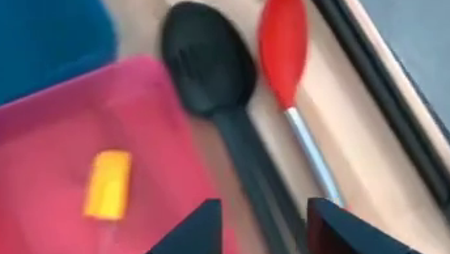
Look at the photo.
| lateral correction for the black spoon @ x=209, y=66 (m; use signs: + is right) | -0.031 |
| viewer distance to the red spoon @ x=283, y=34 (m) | 0.383 |
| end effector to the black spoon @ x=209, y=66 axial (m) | 0.294 |
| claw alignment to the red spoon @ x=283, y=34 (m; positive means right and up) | (+0.035, +0.015) |
